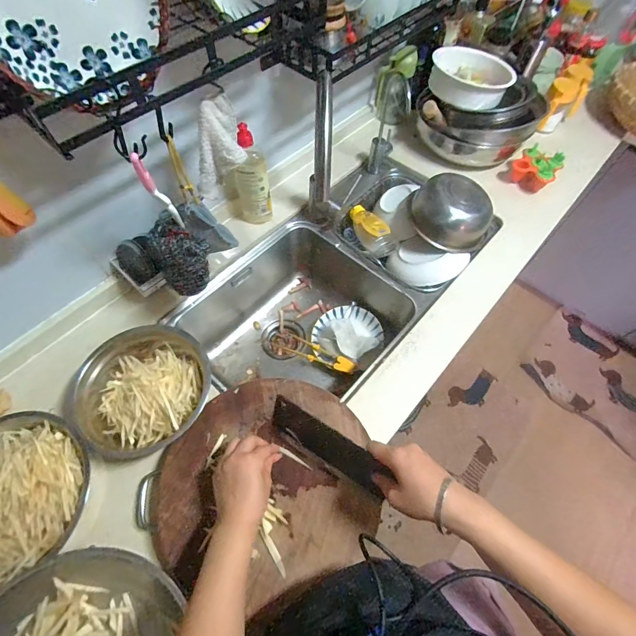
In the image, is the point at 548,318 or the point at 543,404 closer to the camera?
the point at 543,404

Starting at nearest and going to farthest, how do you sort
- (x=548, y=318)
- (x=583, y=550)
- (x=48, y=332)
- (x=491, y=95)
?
1. (x=48, y=332)
2. (x=491, y=95)
3. (x=583, y=550)
4. (x=548, y=318)

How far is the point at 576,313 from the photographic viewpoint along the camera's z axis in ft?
5.79

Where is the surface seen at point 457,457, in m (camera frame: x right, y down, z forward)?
(0.531, 0.531, 1.370)

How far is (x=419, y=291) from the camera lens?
79.0 centimetres

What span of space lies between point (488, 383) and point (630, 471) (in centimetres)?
58.2

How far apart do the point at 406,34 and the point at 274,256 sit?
550 millimetres

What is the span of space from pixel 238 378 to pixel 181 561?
1.380ft

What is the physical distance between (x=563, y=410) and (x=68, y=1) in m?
1.80

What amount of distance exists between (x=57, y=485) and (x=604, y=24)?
1690 millimetres

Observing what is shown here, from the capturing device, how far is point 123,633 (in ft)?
1.56

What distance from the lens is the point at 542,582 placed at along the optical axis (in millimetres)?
339

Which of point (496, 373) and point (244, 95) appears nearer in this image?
point (244, 95)

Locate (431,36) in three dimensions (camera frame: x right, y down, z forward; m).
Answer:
(0.276, -0.686, 0.875)

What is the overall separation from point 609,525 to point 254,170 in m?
1.61

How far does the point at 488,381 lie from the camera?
1485mm

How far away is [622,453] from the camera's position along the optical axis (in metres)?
1.39

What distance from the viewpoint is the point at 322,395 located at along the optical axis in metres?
0.59

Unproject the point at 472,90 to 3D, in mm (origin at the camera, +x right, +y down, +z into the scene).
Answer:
(378, -555, 877)

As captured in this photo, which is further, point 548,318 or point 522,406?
point 548,318

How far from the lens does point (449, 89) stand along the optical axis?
882mm

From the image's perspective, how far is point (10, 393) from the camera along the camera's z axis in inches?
24.32

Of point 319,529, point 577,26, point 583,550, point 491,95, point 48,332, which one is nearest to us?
point 319,529
